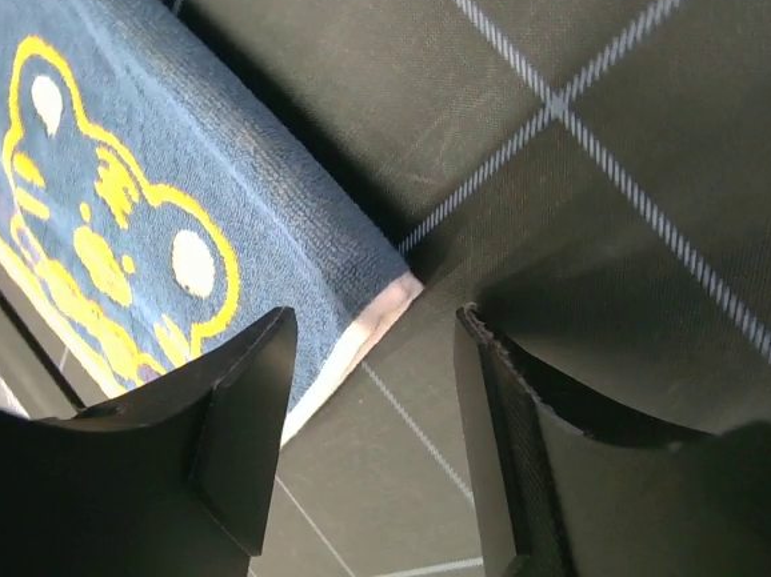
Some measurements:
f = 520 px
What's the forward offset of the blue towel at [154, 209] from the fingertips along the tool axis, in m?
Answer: Approx. 0.056 meters
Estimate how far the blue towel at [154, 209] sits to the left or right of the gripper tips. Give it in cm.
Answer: Left: 8.3 centimeters
